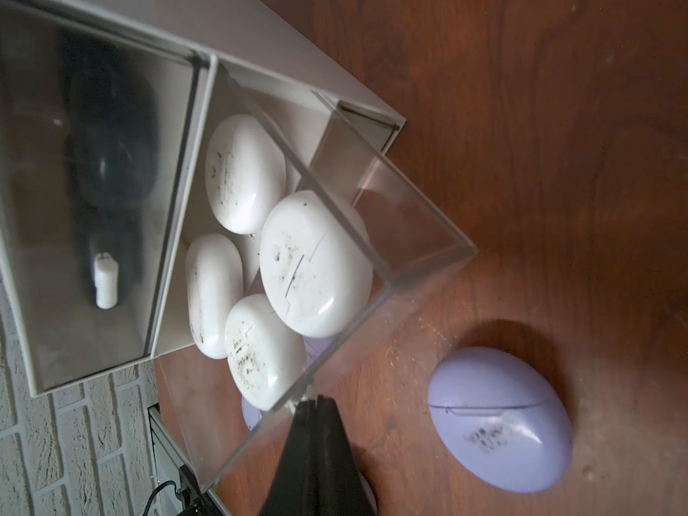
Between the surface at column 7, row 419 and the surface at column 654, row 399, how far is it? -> That's roughly 75.9 cm.
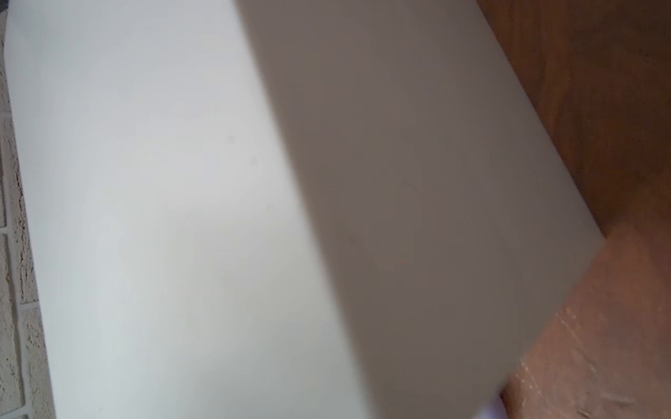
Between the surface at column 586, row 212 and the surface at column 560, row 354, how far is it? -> That's roughly 5.2 cm.
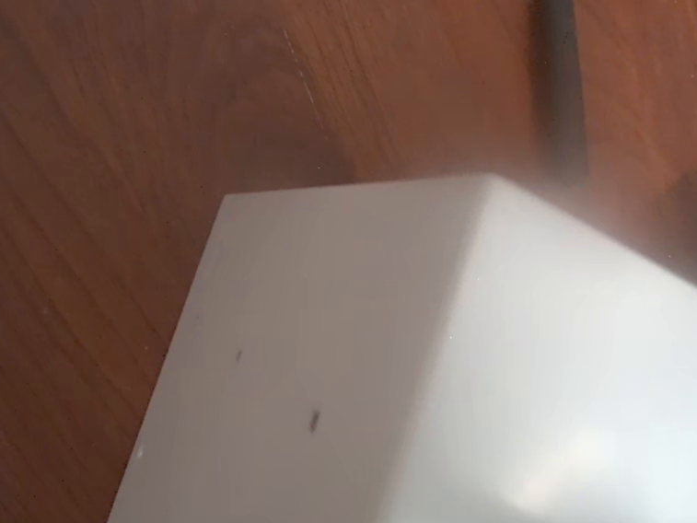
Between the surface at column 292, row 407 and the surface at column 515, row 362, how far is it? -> That's roughly 4.5 cm.
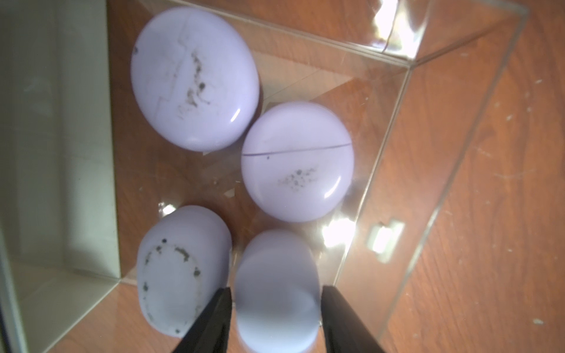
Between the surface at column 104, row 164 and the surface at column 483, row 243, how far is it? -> That's roughly 22.1 cm.
